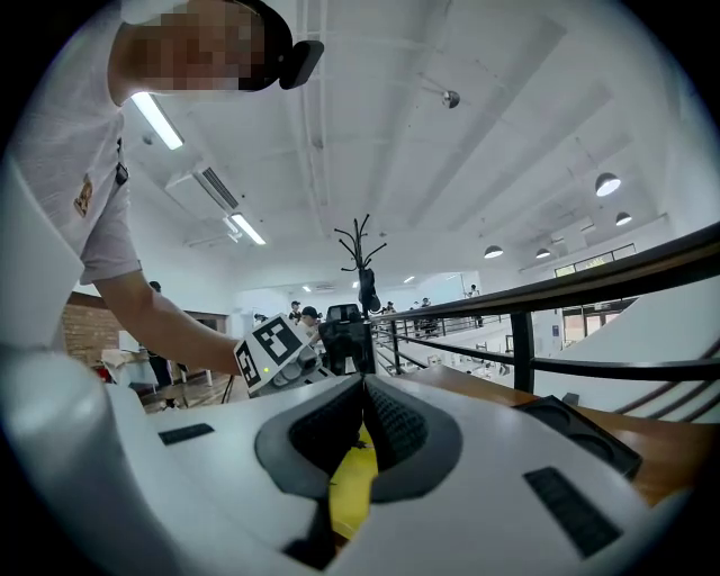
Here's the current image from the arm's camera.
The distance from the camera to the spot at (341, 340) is 1.930 metres.
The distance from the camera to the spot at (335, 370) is 1.935 metres.
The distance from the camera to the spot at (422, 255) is 5.389 metres.
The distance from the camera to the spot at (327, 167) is 2.751 metres.
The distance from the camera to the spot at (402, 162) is 2.937 metres.
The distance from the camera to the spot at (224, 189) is 2.104 metres.
